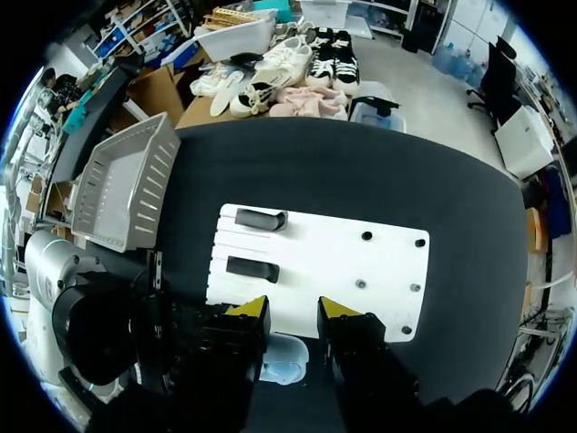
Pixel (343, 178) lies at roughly 26.1 cm from the camera.
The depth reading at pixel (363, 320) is 8.2 cm.
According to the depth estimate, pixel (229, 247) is 24.9 cm from the camera.
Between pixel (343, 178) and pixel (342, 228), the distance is 7.4 cm.
